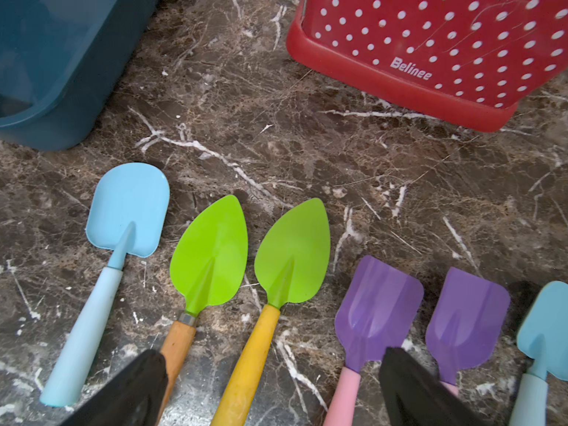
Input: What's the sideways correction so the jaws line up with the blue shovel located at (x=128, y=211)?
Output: 15.1 centimetres to the left, roughly.
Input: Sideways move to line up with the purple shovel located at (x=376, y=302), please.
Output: Close to 9.8 centimetres to the right.
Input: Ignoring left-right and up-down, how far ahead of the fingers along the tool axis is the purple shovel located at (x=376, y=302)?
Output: 11.9 centimetres or so.
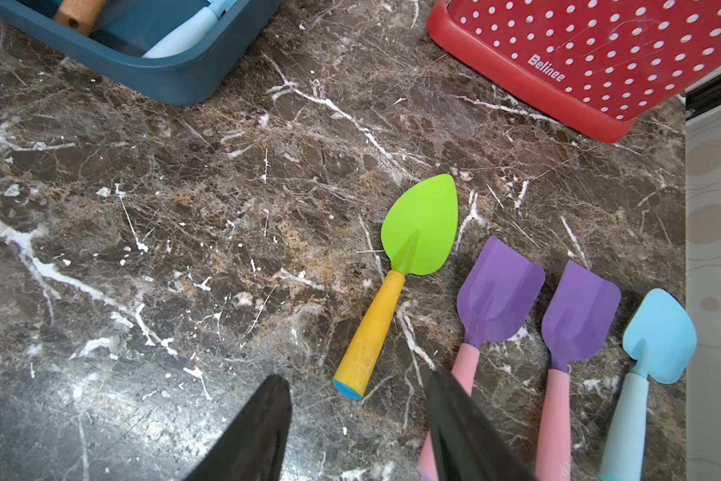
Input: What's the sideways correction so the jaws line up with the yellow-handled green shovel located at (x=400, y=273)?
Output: 3.6 centimetres to the right, roughly.
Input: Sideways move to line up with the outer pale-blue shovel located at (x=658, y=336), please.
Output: Close to 31.3 centimetres to the right.
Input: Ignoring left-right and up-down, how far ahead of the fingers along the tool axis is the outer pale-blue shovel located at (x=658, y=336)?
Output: 16.3 centimetres or so.
